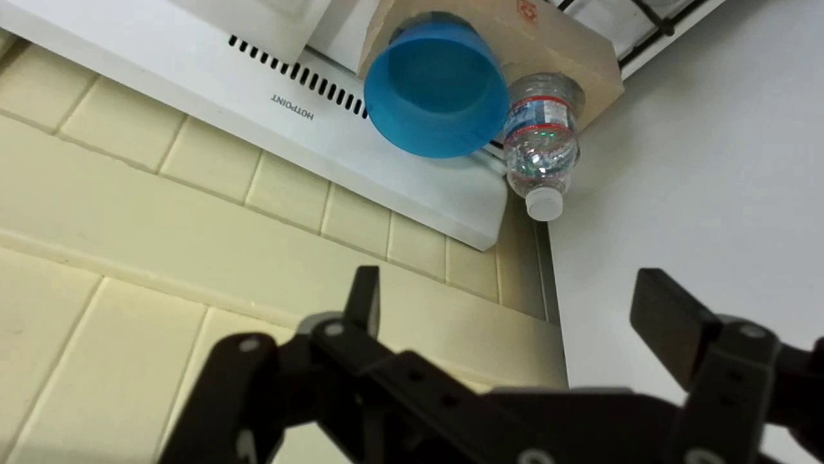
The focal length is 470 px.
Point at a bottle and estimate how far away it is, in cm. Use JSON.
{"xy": [541, 138], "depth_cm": 39.2}
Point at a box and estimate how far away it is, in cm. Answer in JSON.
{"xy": [566, 45], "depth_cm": 40.9}
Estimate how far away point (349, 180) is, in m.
0.532
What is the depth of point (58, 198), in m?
0.376
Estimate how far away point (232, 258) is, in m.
0.430
